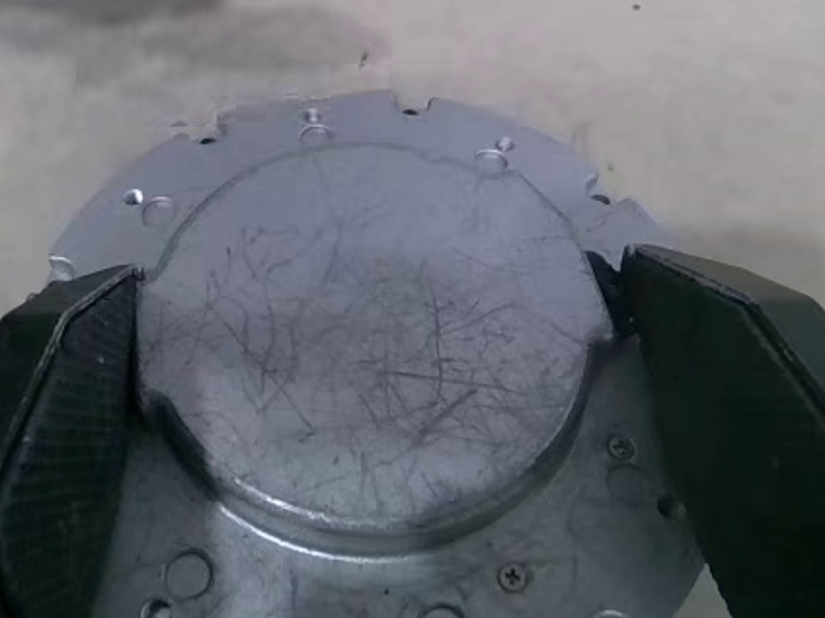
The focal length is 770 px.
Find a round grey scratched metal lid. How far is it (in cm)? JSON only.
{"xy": [396, 482], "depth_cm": 8.2}
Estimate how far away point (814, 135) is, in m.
0.166
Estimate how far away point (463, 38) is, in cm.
20.4
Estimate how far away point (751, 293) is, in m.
0.076
